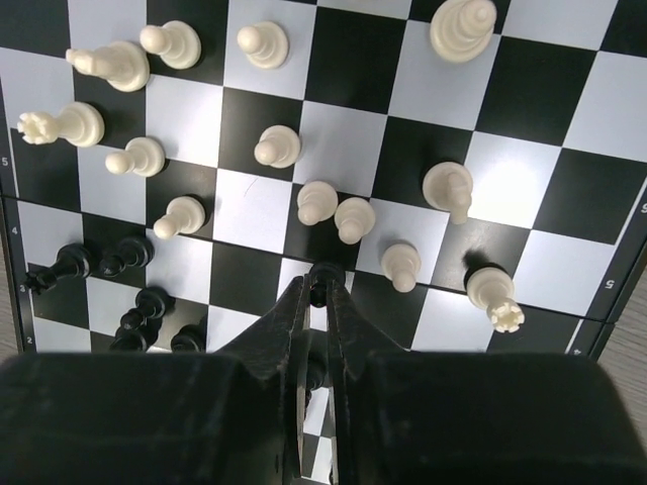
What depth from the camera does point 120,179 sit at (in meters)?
0.168

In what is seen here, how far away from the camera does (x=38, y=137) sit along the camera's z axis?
0.139 metres

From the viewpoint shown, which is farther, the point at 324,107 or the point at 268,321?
the point at 324,107

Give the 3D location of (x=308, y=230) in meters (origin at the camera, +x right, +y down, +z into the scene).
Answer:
(-0.007, -0.005, 0.163)

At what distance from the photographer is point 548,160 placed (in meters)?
0.141

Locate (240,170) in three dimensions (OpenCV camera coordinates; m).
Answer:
(-0.034, -0.029, 0.159)

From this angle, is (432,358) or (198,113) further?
(198,113)

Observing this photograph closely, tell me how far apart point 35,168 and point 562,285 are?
0.228 m

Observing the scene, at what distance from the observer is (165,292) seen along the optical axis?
184 mm

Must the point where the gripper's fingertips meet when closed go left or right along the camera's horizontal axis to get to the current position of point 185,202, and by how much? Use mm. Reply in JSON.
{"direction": "left", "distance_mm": 54}

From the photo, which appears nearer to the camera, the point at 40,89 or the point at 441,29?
the point at 441,29

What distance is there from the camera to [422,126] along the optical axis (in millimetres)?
143

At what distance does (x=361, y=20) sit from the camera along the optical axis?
0.441ft

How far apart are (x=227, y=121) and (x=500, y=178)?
10.5cm

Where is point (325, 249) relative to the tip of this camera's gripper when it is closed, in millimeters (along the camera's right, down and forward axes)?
(3, -15, 16)

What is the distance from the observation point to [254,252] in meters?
0.170

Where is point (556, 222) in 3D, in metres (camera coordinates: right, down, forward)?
(0.087, -0.007, 0.148)

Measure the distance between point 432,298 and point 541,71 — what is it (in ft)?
0.303

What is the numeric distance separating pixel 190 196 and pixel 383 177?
8.0 cm

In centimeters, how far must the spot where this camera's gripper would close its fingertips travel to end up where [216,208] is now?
5.6

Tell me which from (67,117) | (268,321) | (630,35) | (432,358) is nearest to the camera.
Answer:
(432,358)

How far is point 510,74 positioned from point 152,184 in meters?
0.144

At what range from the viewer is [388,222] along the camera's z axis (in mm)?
157

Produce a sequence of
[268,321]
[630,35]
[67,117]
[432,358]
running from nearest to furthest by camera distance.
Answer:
[432,358]
[268,321]
[630,35]
[67,117]

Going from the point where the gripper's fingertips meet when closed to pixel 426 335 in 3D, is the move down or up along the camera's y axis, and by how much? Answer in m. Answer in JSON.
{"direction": "down", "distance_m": 0.023}

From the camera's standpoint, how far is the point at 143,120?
0.518 ft

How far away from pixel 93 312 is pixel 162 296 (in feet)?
0.144
